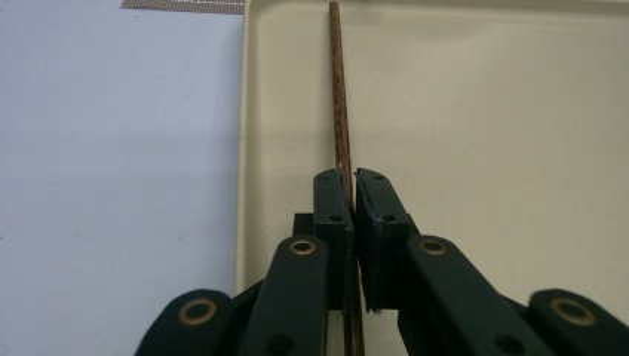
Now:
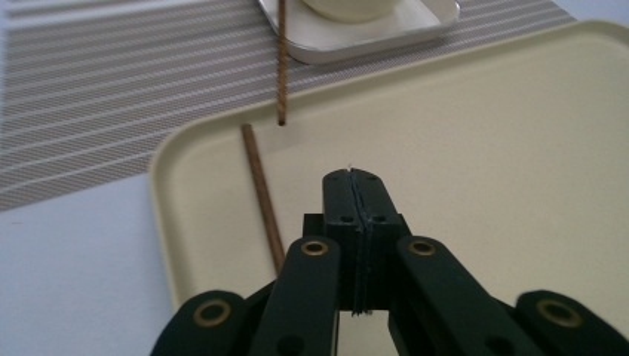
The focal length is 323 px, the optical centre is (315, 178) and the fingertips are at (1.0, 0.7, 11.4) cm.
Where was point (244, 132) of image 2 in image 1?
[331, 8]
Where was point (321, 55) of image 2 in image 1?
out of view
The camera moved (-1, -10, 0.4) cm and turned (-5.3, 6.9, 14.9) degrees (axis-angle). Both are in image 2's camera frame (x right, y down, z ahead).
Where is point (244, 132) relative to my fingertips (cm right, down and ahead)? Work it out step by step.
In image 1: (331, 8)
Lens distortion: small
With the camera's turn undone = (331, 8) rotated by (5.3, -6.9, -14.9) degrees = (241, -27)
Shift in y = -27 - 132 = -159 px
Pixels from centre = -27 - 178 = -205 px
Depth = (focal length × move down - pixels from centre × move ahead) / shift = (323 × (-10) - (-205) × 0.4) / (-159) = (-3230 - (-82)) / (-159) = -3148 / (-159) = 19.8 cm
Right of the camera = (x - centre x) × depth / focal length = (244 - 315) × 19.8 / 323 = -4.4 cm
Down from the camera = (y - centre y) × depth / focal length = (132 - 178) × 19.8 / 323 = -2.8 cm
From the fingertips = (right, down, depth) - fingertips = (-4.4, -2.8, 19.8) - (1.0, 0.7, 11.4) = (-5.4, -3.5, 8.4) cm
Between the fingers? no
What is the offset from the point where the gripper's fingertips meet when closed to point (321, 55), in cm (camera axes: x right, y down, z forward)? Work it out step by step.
In image 1: out of view, so can't triangulate
Depth ≈ 22.3 cm
Right of the camera = (x - centre x) × depth / focal length = (321 - 315) × 22.3 / 323 = 0.4 cm
Down from the camera = (y - centre y) × depth / focal length = (55 - 178) × 22.3 / 323 = -8.5 cm
From the fingertips = (right, down, depth) - fingertips = (0.4, -8.5, 22.3) - (1.0, 0.7, 11.4) = (-0.6, -9.2, 10.9) cm
Between the fingers? no
